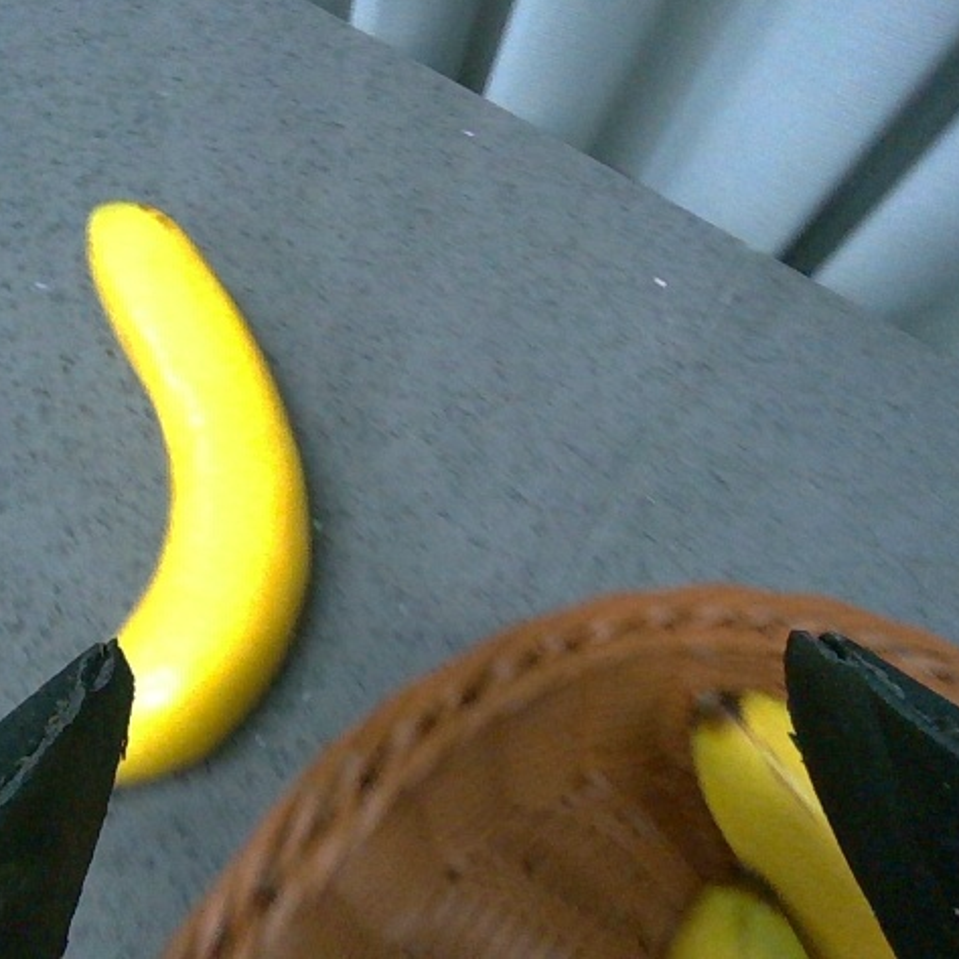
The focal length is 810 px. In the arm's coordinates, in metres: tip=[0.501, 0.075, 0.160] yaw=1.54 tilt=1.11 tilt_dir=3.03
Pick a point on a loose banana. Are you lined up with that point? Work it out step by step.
Loose banana: pixel (215, 495)
Going straight down, the gripper lands at: (350, 783)
Gap right in the picture ≈ -0.033 m
Gap up in the picture ≈ 0.076 m
Picture right, in the arm's axes = (cos(yaw), sin(yaw)) = (cos(1.54), sin(1.54)) = (0.031, 1.000)
Picture up, in the arm's axes = (-sin(yaw), cos(yaw)) = (-1.000, 0.031)
Move = gap right × picture right + gap up × picture up = -0.033 × (0.031, 1.000) + 0.076 × (-1.000, 0.031) = (-0.077, -0.031) m
Target = tip + move = (0.501, 0.075) + (-0.077, -0.031) = (0.424, 0.044) m
Length of the move = √((-0.077)² + (-0.031)²) = 0.083 m
Lined up (within 0.02 m)? 0.083 ≥ 0.02, so no
